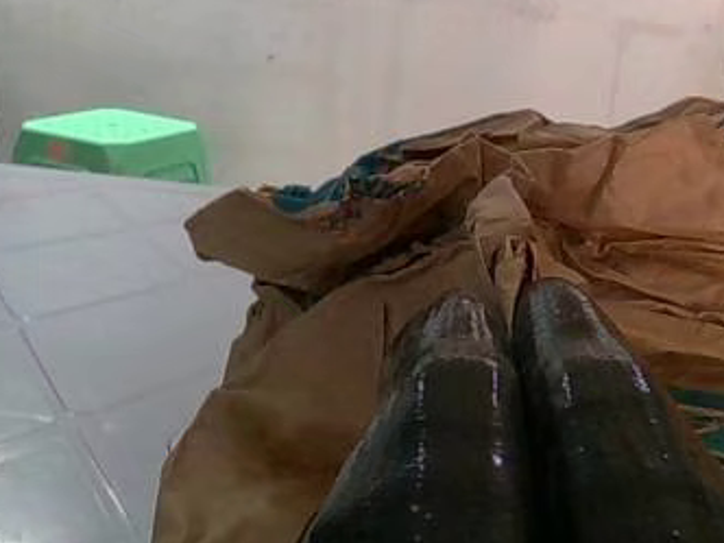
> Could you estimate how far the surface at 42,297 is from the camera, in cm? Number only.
51.6
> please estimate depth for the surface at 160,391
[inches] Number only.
16.4
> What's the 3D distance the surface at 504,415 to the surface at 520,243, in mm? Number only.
49
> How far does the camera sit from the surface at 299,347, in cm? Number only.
12.4
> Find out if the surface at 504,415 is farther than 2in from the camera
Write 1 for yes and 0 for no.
1
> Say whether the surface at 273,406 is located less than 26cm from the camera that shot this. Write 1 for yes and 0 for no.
1
